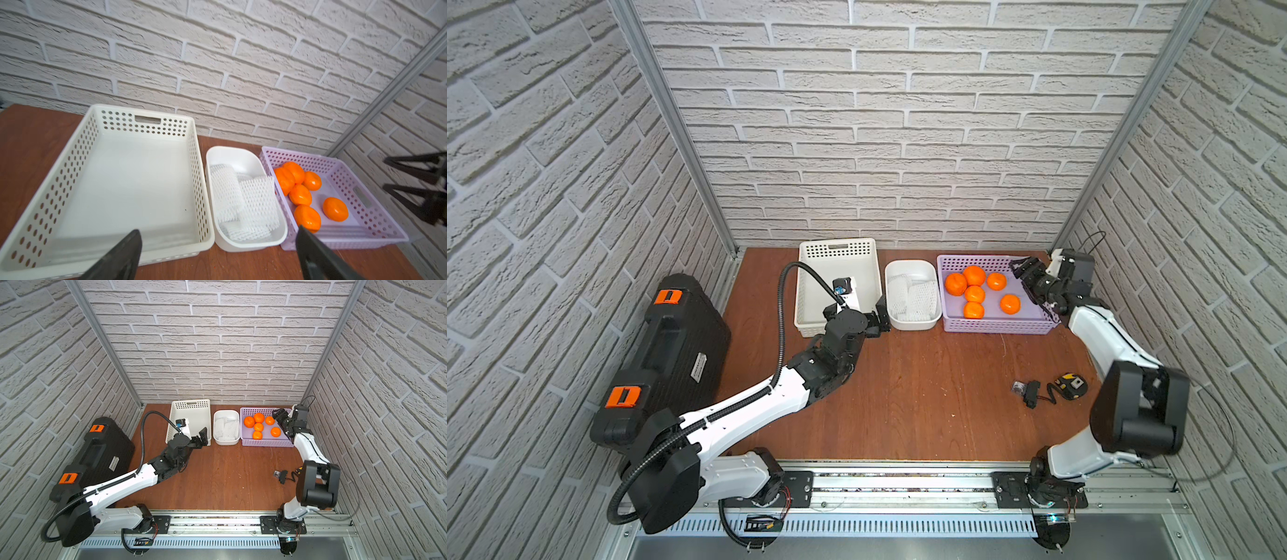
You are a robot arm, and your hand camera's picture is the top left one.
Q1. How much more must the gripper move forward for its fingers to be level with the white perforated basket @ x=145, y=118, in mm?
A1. 379 millimeters.

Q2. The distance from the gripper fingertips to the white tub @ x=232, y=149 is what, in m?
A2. 0.37 meters.

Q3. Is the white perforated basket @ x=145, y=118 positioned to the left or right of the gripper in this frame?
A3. Left.

